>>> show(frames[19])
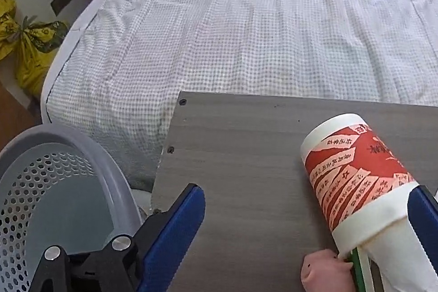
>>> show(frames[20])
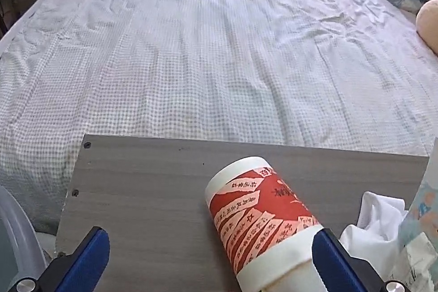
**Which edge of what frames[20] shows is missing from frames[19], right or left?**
right

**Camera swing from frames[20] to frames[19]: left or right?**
left

